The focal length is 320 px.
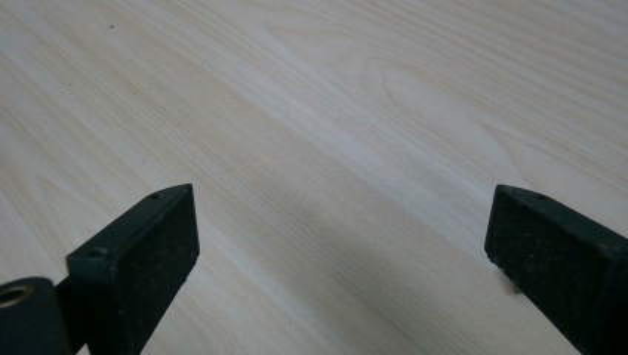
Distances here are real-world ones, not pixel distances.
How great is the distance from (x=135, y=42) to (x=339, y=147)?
175 mm

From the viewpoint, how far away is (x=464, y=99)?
192 millimetres

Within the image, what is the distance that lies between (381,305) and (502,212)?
0.294 ft

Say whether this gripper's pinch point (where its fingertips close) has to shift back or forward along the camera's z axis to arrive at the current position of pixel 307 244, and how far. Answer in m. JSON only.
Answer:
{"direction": "forward", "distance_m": 0.060}

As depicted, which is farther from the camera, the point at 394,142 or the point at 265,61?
the point at 265,61

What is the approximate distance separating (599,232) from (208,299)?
0.16 metres

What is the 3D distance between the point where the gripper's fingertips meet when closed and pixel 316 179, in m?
0.07

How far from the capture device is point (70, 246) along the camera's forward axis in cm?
18.7

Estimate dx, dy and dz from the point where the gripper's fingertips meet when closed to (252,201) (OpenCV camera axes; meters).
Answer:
(-0.044, 0.008, 0.072)

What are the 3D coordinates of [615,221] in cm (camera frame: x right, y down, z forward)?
(15.3, 2.2, 16.2)

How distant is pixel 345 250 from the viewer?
170 mm

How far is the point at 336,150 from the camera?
190mm

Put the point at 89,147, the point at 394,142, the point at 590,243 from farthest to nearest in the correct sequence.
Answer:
the point at 89,147 → the point at 394,142 → the point at 590,243

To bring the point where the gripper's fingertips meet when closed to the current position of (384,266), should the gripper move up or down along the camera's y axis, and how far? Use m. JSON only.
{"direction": "down", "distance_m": 0.040}

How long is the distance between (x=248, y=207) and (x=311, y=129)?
60 mm

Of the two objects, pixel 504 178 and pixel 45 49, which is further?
pixel 45 49

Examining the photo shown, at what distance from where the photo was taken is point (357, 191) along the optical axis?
0.18m

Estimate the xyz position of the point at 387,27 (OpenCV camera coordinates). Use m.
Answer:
(0.050, -0.101, 0.216)

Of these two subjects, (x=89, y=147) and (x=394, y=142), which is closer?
(x=394, y=142)

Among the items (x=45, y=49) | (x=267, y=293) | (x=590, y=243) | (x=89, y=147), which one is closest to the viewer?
(x=590, y=243)

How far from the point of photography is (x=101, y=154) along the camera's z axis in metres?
0.21

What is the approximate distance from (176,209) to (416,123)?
151mm

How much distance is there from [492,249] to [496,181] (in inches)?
3.69

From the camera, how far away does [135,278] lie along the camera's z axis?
0.07 metres

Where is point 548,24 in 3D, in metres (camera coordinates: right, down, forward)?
(0.150, -0.098, 0.204)

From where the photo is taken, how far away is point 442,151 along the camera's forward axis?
0.600ft

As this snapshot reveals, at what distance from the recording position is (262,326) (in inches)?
6.36
